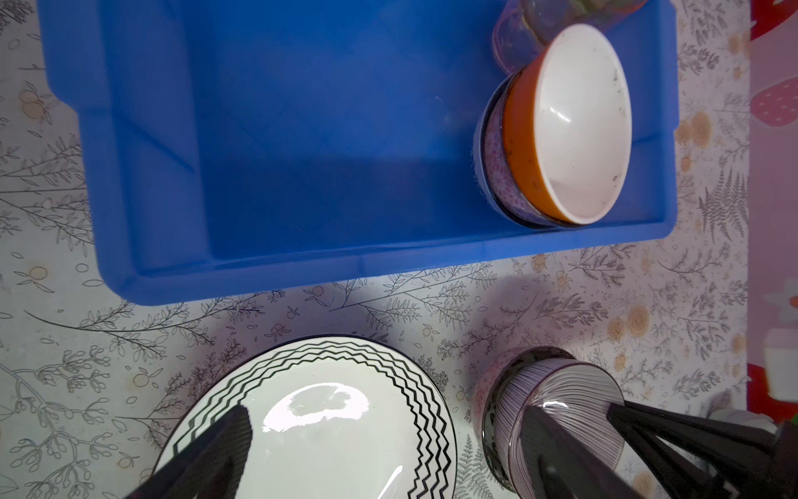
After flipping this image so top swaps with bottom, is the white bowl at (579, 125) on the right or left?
right

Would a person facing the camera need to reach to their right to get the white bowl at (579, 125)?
no

